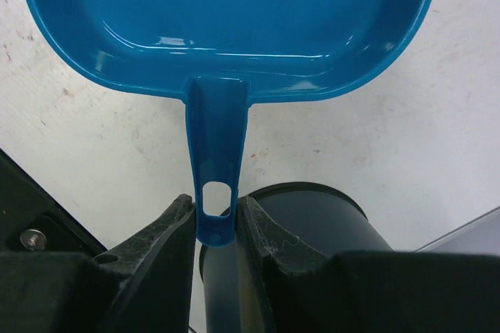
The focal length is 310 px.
grip width for the handle near (216, 103): 0.8 inches
camera-to-blue dustpan near (222, 51) distance: 4.4 inches
the handle near (216, 103) depth (from camera): 4.1 inches
Euclidean distance the handle near (216, 103) to the blue dustpan near (222, 51): 0.8 inches
